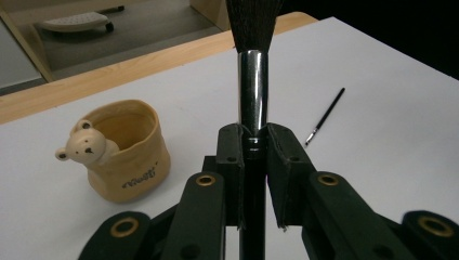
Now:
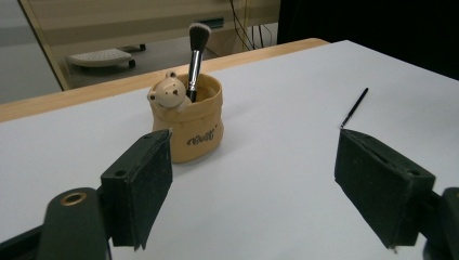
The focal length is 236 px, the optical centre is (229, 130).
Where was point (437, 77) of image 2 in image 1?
[424, 69]
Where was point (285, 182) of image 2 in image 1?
hidden
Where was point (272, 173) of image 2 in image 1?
hidden
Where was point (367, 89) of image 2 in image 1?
[343, 90]
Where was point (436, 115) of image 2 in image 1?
[413, 124]
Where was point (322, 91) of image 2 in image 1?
[293, 93]
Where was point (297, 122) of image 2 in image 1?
hidden
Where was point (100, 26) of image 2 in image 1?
out of view
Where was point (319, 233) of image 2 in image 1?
out of view
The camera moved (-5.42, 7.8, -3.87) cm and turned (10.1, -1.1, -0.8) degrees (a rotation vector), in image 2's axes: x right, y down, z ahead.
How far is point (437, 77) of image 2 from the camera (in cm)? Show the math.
Same point in image 1: (424, 69)
Lens distortion: small
Corrected for the turn = (424, 69) rotated by (-10.1, 1.1, 0.8) degrees = (427, 114)
Shift in y = 114 - 77 = 37 px
Pixels from centre = 114 - 130 = -16 px
Depth = (focal length * move down - pixels from centre * move ahead) / shift = (236 * 7.8 - (-16) * (-3.87)) / 37 = (1840.8 - 61.92) / 37 = 1778.88 / 37 = 48.1 cm
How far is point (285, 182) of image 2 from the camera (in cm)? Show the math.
Same point in image 1: hidden, so can't triangulate
Depth ~ 25.7 cm
